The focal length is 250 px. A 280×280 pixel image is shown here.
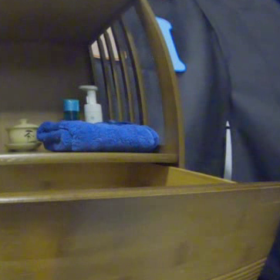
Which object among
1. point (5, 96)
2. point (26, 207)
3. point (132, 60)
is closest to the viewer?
point (26, 207)

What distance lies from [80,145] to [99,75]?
0.410 metres

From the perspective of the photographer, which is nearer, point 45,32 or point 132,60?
point 132,60

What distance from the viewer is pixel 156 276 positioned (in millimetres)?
154

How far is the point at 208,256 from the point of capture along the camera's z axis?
0.600ft

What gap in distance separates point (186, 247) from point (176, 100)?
298 millimetres

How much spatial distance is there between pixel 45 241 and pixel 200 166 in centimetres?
97.0

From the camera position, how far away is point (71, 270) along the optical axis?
122 mm

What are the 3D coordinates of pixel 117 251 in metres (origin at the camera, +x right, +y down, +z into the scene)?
(-0.009, 0.074, 0.137)

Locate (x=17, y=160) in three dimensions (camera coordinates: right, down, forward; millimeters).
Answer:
(-151, 28, 287)

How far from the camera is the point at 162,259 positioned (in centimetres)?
15.6

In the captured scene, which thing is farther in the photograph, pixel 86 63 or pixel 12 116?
pixel 86 63

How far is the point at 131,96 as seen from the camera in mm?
549

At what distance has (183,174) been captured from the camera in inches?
14.18

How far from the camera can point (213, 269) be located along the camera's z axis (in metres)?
0.189

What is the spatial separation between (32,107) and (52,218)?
0.588m

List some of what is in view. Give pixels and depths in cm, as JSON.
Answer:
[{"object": "worktop", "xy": [1, 159], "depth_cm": 27.7}, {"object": "drawer", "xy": [1, 247], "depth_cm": 10.2}]

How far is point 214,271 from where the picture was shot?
7.47 inches
